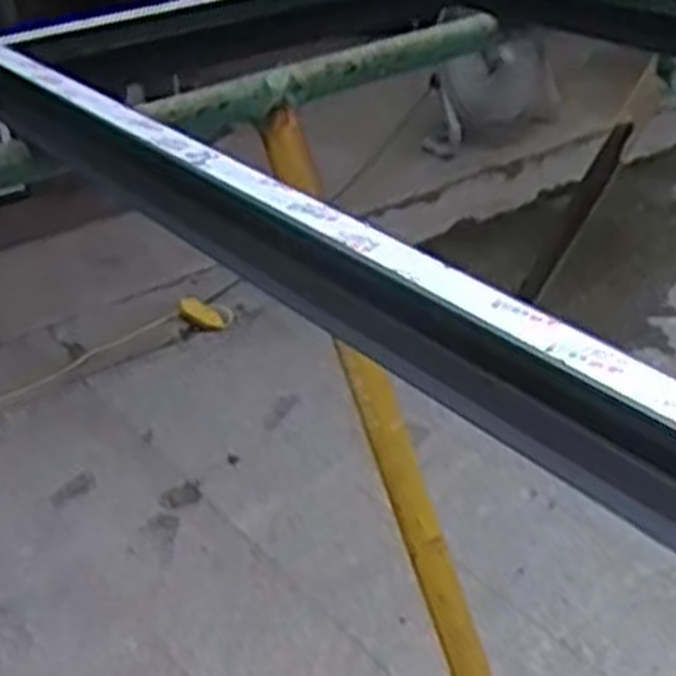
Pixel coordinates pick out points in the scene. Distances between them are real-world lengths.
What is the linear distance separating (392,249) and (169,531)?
1688 mm

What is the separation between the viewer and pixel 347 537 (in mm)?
2164

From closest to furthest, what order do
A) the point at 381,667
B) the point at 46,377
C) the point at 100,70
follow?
the point at 100,70, the point at 381,667, the point at 46,377

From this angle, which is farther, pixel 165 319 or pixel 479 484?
pixel 165 319

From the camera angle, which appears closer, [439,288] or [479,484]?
[439,288]

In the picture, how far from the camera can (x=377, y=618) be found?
1.987 m

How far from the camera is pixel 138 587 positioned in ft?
7.043

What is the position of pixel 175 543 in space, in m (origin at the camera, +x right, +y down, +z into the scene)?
(-0.353, 0.447, 2.244)

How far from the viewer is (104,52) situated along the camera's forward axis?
1.316 meters

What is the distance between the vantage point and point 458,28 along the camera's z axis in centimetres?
154.8

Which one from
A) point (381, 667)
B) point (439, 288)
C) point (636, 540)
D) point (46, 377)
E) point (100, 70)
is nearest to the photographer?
point (439, 288)

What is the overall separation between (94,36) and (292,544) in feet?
3.960

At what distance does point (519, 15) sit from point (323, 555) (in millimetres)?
1103

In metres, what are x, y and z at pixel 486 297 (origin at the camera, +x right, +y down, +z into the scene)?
(0.093, -0.025, 0.657)

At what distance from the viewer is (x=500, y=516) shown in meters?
2.239

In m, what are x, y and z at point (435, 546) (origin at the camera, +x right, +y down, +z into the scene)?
(0.136, 0.292, 1.449)

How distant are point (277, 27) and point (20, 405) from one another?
1.522 meters

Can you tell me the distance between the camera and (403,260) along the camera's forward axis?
0.707 m

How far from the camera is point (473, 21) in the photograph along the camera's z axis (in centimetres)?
157.5

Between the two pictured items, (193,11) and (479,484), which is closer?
(193,11)

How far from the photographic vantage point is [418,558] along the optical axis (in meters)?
1.440

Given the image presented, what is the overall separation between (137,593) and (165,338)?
96.2cm

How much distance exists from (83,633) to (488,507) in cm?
89.5
